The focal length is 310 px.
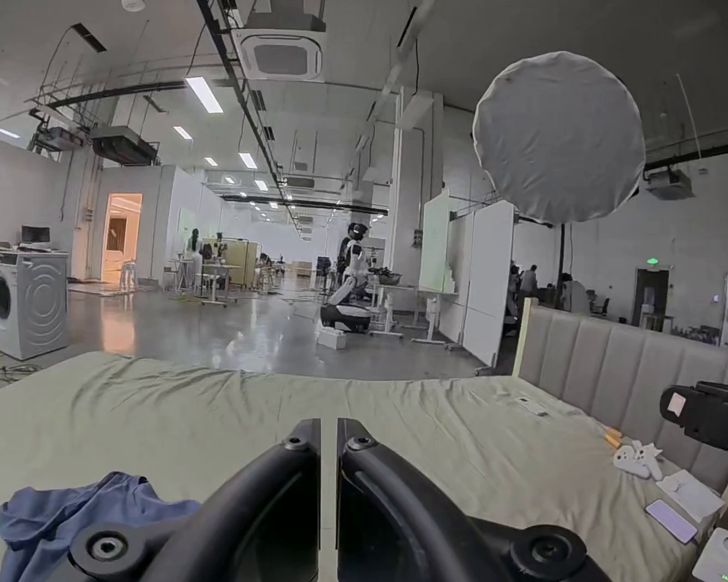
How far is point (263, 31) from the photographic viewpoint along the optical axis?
228.6 centimetres

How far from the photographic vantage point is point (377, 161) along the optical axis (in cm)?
750.9

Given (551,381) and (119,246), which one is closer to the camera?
(551,381)

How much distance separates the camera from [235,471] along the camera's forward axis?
535mm

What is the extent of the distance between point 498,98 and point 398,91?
19.719ft

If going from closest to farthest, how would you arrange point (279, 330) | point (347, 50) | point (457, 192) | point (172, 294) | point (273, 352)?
point (273, 352) < point (279, 330) < point (347, 50) < point (172, 294) < point (457, 192)

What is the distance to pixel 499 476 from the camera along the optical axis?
619 millimetres

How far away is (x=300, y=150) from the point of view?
26.150 feet

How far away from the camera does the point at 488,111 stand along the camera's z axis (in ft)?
3.89

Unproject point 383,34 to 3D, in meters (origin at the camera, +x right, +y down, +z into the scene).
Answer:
(0.502, -4.571, 4.304)

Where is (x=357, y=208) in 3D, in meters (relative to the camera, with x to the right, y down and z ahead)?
(-0.135, -2.098, 7.655)

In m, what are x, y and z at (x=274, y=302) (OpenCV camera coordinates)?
(-1.837, 0.245, 6.189)

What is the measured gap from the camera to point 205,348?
9.264 ft

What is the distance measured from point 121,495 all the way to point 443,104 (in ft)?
26.11

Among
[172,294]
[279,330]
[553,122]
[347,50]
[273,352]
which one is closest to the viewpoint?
[553,122]

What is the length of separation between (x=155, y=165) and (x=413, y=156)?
609.7cm

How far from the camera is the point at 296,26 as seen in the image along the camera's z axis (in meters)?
2.36

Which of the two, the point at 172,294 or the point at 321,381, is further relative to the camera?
the point at 172,294

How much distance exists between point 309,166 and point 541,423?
8.41m

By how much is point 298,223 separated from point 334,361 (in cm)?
544.1

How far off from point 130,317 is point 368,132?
6559 millimetres

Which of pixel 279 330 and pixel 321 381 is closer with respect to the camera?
pixel 321 381

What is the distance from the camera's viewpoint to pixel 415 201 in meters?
6.33
